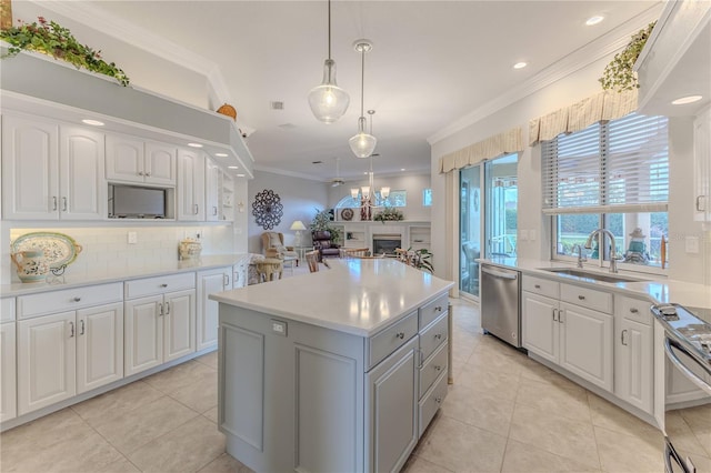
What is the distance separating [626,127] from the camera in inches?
108

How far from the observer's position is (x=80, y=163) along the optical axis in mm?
2436

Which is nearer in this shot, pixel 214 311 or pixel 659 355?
pixel 659 355

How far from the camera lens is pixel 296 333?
4.77ft

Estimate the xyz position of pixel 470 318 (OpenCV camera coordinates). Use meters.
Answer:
(1.68, 1.20, 4.41)

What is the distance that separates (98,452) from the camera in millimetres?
1809

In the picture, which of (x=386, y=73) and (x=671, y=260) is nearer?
(x=671, y=260)

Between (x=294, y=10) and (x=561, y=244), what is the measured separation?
3.58 metres

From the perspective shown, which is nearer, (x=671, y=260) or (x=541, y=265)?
(x=671, y=260)

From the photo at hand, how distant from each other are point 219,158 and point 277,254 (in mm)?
4615

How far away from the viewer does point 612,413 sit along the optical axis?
2.18m

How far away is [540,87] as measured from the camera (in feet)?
11.4

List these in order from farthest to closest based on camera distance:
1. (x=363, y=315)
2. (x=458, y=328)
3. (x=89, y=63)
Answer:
(x=458, y=328), (x=89, y=63), (x=363, y=315)

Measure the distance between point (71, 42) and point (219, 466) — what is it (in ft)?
9.77

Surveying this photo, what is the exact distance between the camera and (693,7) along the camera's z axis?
4.21ft

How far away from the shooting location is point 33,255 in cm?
219

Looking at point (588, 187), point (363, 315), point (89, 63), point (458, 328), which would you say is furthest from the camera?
point (458, 328)

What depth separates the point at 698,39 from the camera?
1271 millimetres

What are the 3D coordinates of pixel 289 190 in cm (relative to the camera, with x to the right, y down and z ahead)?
(-217, -152, 991)

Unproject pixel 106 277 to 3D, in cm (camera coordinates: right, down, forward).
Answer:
(-199, 32, 241)

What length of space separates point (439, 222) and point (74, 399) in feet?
17.3

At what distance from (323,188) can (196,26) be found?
342 inches

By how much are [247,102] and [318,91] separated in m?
2.50
